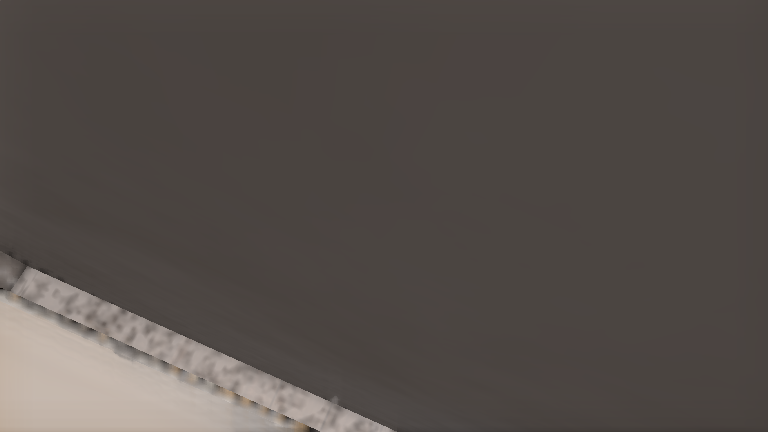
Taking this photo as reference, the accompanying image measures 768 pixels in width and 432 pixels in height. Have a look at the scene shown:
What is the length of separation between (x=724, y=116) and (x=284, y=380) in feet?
5.210

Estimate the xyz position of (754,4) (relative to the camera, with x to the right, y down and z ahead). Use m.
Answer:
(0.051, -0.029, 0.082)

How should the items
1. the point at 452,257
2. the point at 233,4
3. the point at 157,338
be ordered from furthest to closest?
the point at 157,338 > the point at 452,257 > the point at 233,4

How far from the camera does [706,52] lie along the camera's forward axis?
0.092 m

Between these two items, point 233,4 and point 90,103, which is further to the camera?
point 90,103

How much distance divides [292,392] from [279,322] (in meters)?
1.112

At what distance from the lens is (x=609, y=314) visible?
0.683 feet

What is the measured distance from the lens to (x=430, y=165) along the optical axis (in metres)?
0.163

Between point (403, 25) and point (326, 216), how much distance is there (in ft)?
0.425

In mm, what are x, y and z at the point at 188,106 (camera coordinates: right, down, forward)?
(-64, -36, 194)

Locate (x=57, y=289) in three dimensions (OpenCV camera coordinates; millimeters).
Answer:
(-902, 203, 1634)

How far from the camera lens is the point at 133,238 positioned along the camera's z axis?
480 mm

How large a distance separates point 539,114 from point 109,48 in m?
0.131

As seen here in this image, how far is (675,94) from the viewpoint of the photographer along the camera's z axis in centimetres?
10.3

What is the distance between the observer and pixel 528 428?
54.2 centimetres

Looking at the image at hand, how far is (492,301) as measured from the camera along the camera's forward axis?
24.9 cm

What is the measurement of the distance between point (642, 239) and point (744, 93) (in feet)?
0.203

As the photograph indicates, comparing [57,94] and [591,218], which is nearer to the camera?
[591,218]

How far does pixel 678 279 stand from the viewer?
0.164 metres

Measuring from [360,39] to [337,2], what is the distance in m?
0.010

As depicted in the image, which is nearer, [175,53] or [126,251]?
[175,53]

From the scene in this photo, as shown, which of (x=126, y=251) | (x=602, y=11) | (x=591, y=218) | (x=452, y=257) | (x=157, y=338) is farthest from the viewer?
(x=157, y=338)

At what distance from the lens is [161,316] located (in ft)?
4.105
